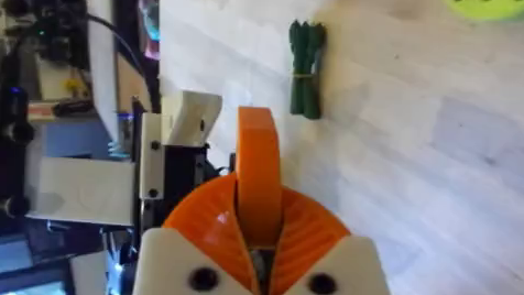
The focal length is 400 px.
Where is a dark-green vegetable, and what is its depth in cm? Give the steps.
Pixel: (305, 68)
Edge pixels: (307, 22), (307, 118)
Apparent size = 118 - 22 = 96 px
True size ≈ 9.5 cm
Distance from the camera = focal length * true size / apparent size = 400 * 9.5 / 96 = 39.6 cm
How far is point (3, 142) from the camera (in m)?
0.334
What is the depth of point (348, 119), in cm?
38.7
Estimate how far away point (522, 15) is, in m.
0.227
